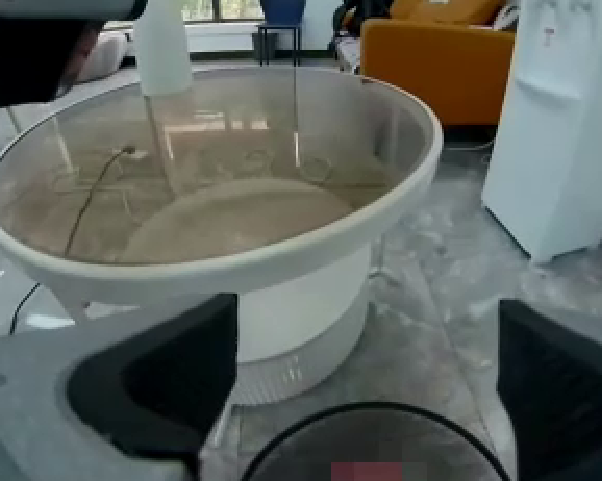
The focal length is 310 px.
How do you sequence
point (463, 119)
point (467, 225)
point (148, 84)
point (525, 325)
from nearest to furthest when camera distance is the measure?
1. point (525, 325)
2. point (148, 84)
3. point (467, 225)
4. point (463, 119)

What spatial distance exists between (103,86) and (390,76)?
2756 mm

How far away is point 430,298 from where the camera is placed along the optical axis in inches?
27.81

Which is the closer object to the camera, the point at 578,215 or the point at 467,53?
the point at 578,215

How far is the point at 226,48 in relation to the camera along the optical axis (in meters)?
3.281

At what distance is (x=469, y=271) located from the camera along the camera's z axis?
0.748 m

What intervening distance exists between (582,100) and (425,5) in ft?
5.259

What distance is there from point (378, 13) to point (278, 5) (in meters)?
1.328

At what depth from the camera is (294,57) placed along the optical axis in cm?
279.7

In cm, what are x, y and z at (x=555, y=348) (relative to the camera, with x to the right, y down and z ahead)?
(5.2, 2.8, 5.6)

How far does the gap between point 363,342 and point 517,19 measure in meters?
1.328

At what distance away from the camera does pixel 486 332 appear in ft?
2.025

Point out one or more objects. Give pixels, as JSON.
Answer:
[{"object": "water dispenser", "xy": [584, 67]}]

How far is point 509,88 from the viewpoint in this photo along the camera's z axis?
0.672m

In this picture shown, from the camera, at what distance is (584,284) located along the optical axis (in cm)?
64.1

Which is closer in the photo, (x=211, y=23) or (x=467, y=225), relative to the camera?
(x=467, y=225)

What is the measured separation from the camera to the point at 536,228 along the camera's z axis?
2.258ft

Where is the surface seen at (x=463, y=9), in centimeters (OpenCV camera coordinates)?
(69.8, -99.3, 99.7)
